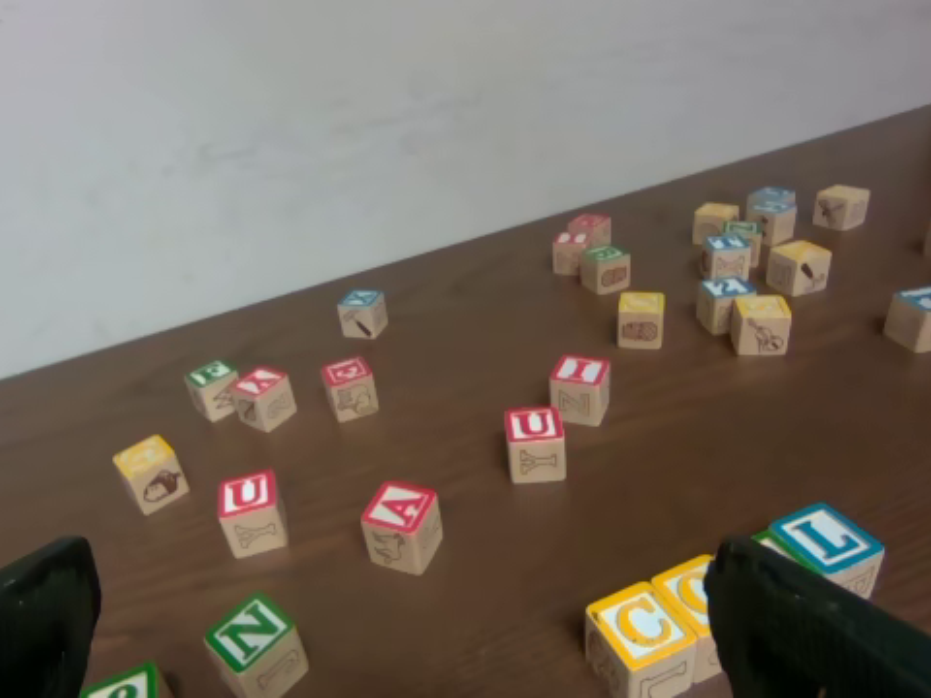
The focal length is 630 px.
**Question:** If the green block seen at 251,629 is towed to the right on screen, is it being pulled toward the cube seen at 402,522?
**Answer:** Yes.

**Question:** Which way would a fan aimed from the green block seen at 251,629 at the cube seen at 402,522 push the air, right or left as seen by the camera?
**Answer:** Right.

